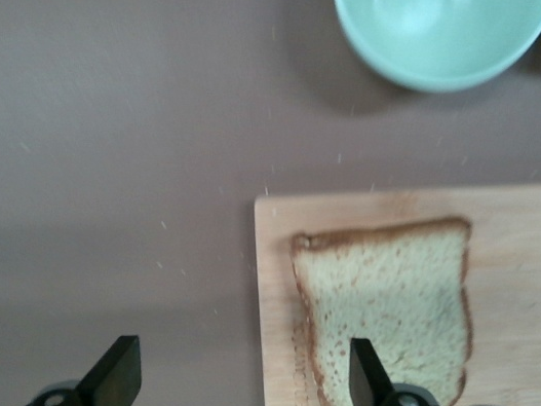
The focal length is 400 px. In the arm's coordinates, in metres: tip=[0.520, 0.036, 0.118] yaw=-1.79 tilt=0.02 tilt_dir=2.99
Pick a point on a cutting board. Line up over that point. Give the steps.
Cutting board: at (531, 366)
Where the gripper would land: (257, 272)
Offset right in the image: about 0.195 m
Offset up in the image: about -0.072 m
Image right, in the arm's axes = (cos(yaw), sin(yaw)) = (cos(-1.79), sin(-1.79)) = (-0.217, -0.976)
Image up, in the arm's axes = (-sin(yaw), cos(yaw)) = (0.976, -0.217)
Move = offset right * image right + offset up * image up = 0.195 * (-0.217, -0.976) + (-0.072) * (0.976, -0.217) = (-0.113, -0.175) m
New position = tip + move = (0.520, 0.036) + (-0.113, -0.175) = (0.407, -0.139) m
Length of the move = sqrt((-0.113)^2 + (-0.175)^2) = 0.208 m
Lined up to begin with (within 0.02 m)? 0.208 >= 0.02, so no
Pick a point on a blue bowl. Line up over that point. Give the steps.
Blue bowl: at (437, 24)
Where the gripper would land: (257, 272)
Offset right in the image: about 0.115 m
Offset up in the image: about 0.160 m
Image right, in the arm's axes = (cos(yaw), sin(yaw)) = (cos(-1.79), sin(-1.79)) = (-0.217, -0.976)
Image up, in the arm's axes = (-sin(yaw), cos(yaw)) = (0.976, -0.217)
Move = offset right * image right + offset up * image up = 0.115 * (-0.217, -0.976) + 0.160 * (0.976, -0.217) = (0.131, -0.147) m
New position = tip + move = (0.520, 0.036) + (0.131, -0.147) = (0.651, -0.111) m
Length of the move = sqrt(0.131^2 + (-0.147)^2) = 0.197 m
Lined up to begin with (within 0.02 m)? 0.197 >= 0.02, so no
